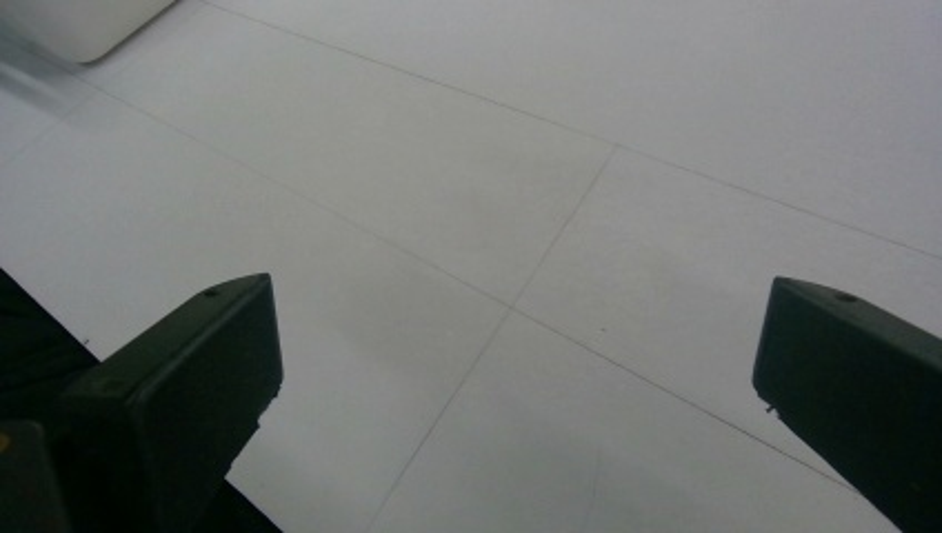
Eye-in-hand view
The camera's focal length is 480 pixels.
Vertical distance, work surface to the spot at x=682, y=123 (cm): 0.0
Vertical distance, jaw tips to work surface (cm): 7.3
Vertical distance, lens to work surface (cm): 17.5
